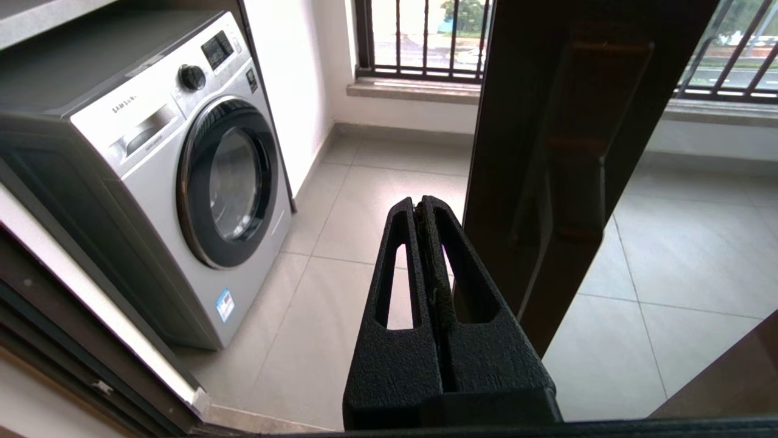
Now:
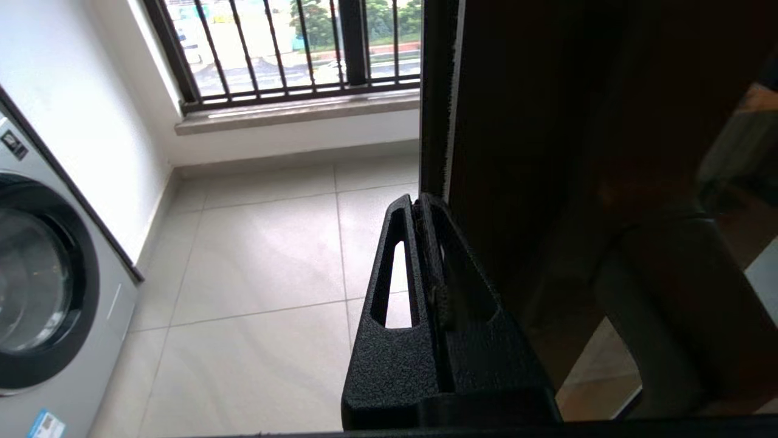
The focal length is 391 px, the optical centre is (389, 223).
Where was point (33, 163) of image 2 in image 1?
[258, 96]
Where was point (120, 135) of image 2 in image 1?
[307, 86]
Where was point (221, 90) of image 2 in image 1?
[393, 61]
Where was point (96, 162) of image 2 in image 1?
[289, 105]
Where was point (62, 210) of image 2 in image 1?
[267, 137]
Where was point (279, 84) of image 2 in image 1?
[446, 64]
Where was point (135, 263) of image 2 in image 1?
[294, 196]
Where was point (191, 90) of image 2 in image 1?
[367, 57]
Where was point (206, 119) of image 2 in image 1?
[374, 85]
